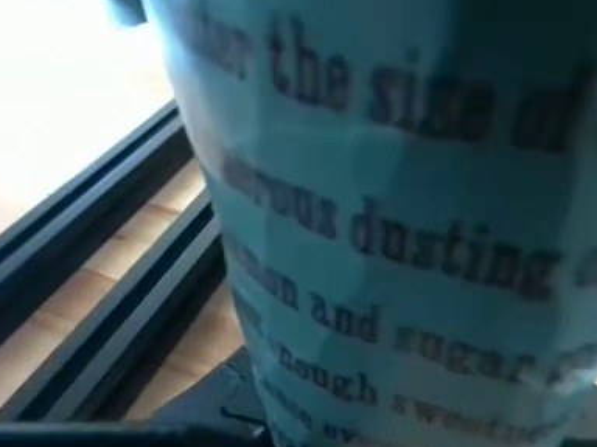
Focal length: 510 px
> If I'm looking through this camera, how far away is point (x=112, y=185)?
The camera is 224 mm from point (x=112, y=185).
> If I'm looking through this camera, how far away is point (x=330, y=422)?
The camera is 62 mm from point (x=330, y=422).
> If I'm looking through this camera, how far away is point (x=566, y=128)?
The camera is 36 mm from point (x=566, y=128).
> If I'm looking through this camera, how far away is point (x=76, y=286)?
The camera is 199 mm from point (x=76, y=286).
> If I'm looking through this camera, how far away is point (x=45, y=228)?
The camera is 201 mm from point (x=45, y=228).
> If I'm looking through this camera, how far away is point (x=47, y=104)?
The camera is 310 mm from point (x=47, y=104).
